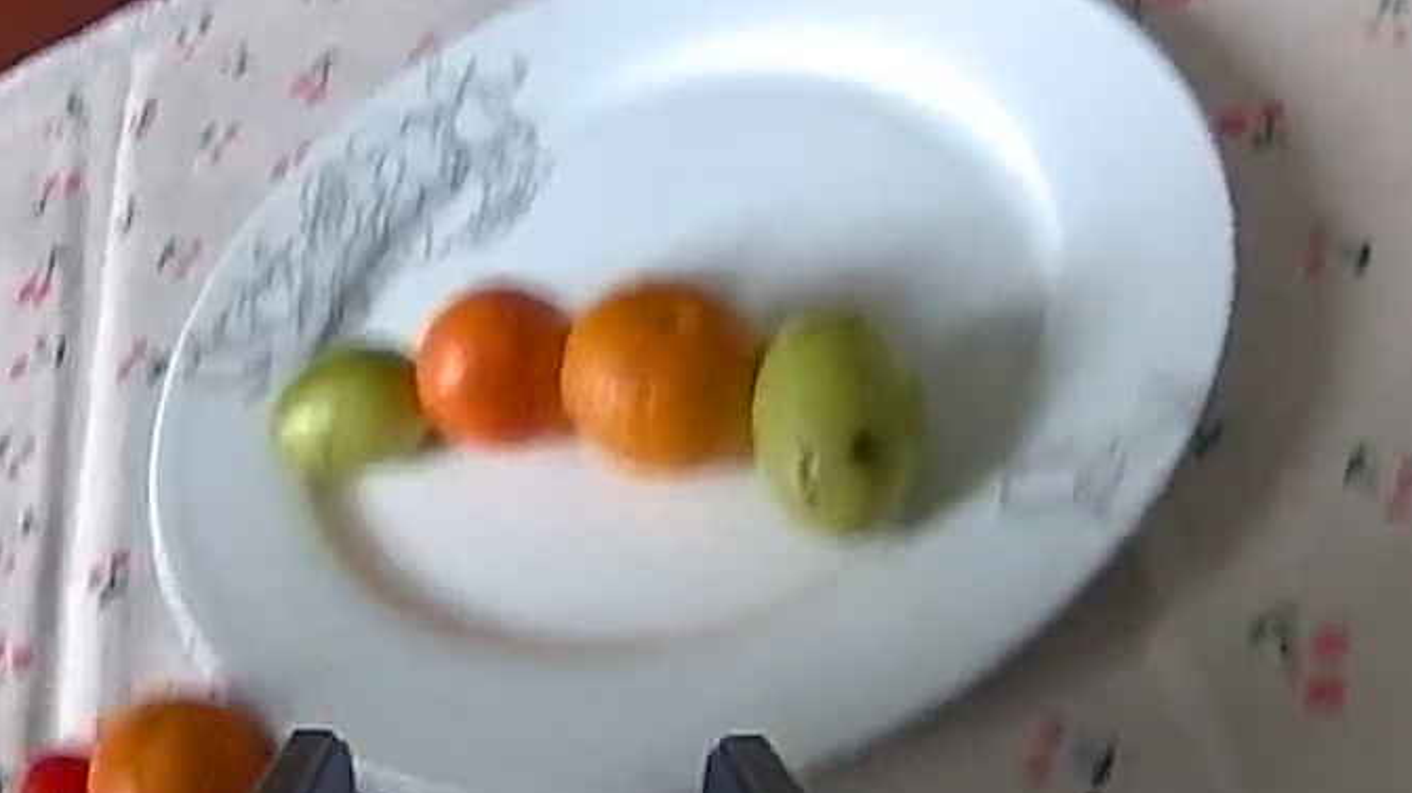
[request] Measure the width of the green fruit located at (844, 417) from the image.
[reply] 27 mm
[request] Does a 55 mm opening suffice to grasp the orange located at (657, 379) across its width?
[reply] yes
[request] Determine the distance from the orange located at (657, 379) to the green fruit located at (844, 417).
[reply] 34 mm
